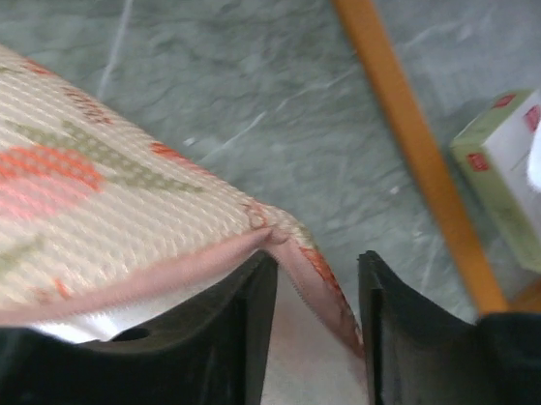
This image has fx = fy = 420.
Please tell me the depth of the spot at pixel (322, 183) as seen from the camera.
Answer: Around 26 centimeters.
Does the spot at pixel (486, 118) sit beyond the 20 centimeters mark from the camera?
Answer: Yep.
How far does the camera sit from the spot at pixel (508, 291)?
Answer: Around 29 centimeters.
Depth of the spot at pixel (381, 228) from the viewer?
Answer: Around 28 centimeters.
